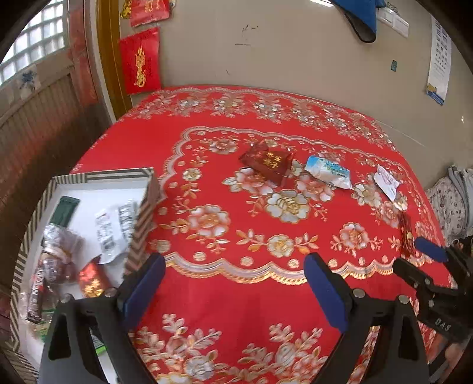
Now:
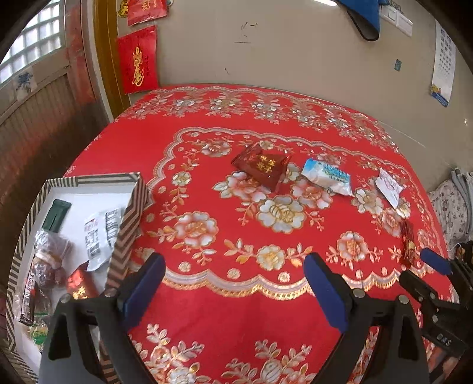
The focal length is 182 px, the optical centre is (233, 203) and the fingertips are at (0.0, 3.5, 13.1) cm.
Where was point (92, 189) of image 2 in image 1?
[102, 185]
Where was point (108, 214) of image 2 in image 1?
[121, 208]
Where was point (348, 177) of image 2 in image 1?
[348, 172]
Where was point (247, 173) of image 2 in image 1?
[254, 169]
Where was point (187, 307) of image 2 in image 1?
[203, 295]
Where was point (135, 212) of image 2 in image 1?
[150, 206]
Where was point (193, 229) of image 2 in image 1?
[206, 221]
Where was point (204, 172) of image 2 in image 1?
[213, 168]
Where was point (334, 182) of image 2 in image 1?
[335, 177]
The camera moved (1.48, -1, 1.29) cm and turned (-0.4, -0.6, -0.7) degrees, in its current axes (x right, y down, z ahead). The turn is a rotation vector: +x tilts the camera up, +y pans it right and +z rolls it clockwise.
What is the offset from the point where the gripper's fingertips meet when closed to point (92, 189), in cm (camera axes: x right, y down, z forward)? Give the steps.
Match in image 1: (102, 185)
Lens distortion: too large to triangulate
Depth ≈ 20.8 cm
Right of the camera ≈ -20.9 cm
Down from the camera ≈ -2.1 cm
From the fingertips = (right, down, depth) - fingertips = (-20.9, -2.1, 20.8) - (0.0, 3.5, 13.1) = (-20.9, -5.6, 7.7) cm
If I closed now, would that point be between the fingertips? no
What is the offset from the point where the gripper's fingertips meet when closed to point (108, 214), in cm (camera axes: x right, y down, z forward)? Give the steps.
Match in image 1: (121, 208)
Lens distortion: too large to triangulate
Depth ≈ 17.9 cm
Right of the camera ≈ -15.0 cm
Down from the camera ≈ 1.3 cm
From the fingertips = (right, down, depth) - fingertips = (-15.0, 1.3, 17.9) - (0.0, 3.5, 13.1) = (-15.0, -2.2, 4.8) cm
If I closed now, would that point be between the fingertips? no
